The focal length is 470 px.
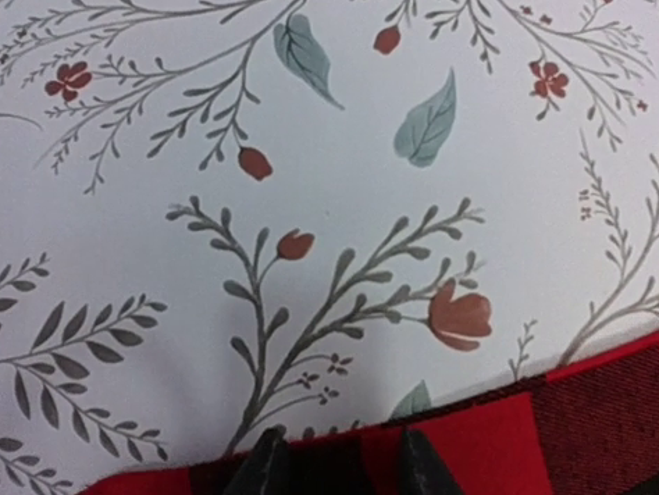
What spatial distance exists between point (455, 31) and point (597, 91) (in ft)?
0.155

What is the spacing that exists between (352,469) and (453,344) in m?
0.037

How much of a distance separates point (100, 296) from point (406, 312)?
7.4 cm

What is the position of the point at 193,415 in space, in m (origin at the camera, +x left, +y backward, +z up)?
(0.031, -0.103, -0.039)

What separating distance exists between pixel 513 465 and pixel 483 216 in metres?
0.061

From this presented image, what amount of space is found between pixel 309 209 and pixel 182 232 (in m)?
0.031

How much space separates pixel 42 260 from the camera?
0.360 feet

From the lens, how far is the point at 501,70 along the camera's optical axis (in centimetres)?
12.2

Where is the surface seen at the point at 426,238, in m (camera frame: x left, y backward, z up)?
(-0.023, -0.112, 0.002)

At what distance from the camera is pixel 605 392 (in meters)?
0.101

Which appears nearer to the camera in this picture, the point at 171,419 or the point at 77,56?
the point at 171,419

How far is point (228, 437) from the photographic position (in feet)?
0.333

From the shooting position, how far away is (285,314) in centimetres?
10.8

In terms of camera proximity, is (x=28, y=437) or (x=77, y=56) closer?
(x=28, y=437)

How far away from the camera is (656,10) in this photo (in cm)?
13.0

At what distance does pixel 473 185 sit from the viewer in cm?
11.5

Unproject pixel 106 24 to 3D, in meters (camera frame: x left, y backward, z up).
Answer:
(0.071, -0.125, 0.068)

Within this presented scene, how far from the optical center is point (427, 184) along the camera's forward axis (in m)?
0.115

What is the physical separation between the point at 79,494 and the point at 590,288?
139mm

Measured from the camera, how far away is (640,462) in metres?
0.096
